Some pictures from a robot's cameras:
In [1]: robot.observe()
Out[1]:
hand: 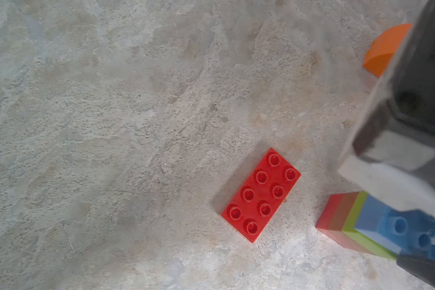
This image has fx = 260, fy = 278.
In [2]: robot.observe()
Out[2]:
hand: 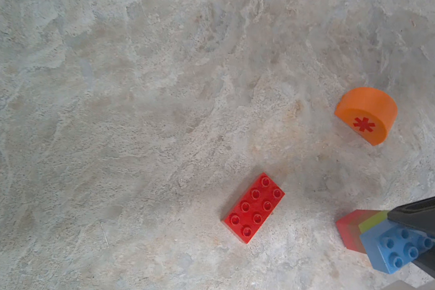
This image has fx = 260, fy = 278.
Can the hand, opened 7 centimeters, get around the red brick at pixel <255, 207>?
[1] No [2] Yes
2
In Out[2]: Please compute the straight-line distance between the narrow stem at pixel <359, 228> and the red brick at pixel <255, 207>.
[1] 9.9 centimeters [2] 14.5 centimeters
1
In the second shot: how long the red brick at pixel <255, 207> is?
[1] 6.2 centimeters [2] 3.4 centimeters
1
